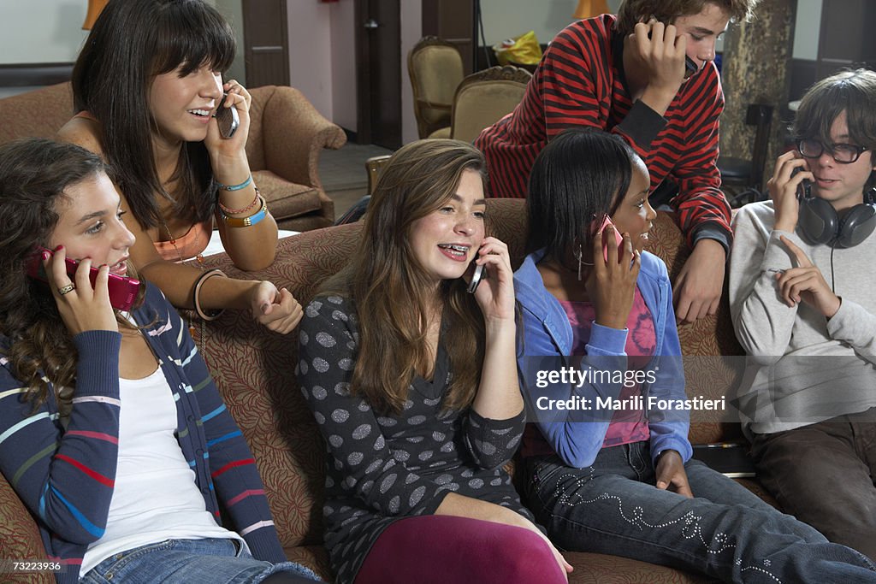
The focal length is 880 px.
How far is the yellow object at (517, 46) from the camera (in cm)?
650.8
